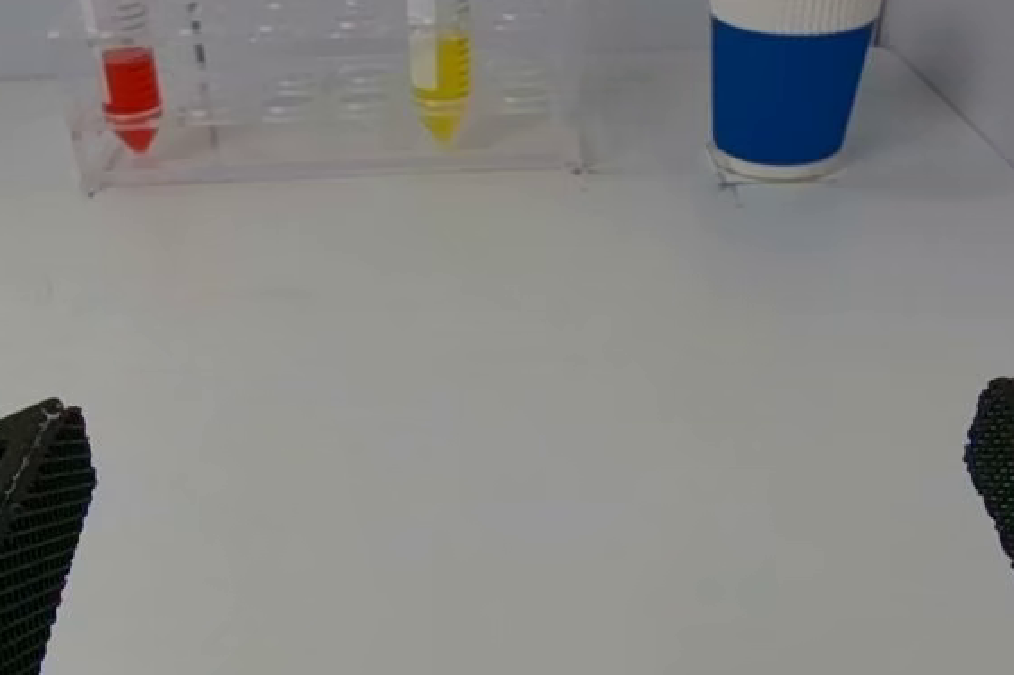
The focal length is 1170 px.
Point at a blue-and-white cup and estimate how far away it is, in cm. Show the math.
Location: (785, 108)
Edge pixels: (712, 56), (864, 56)
Span in pixels = 864 − 712 = 152 px
Actual span ≈ 6.3 cm
Distance = focal length × actual span / span in pixels = 1170 × 6.3 / 152 = 48.5 cm
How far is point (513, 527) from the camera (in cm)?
34.2
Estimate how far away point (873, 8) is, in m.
0.483
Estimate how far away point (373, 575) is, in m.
0.327
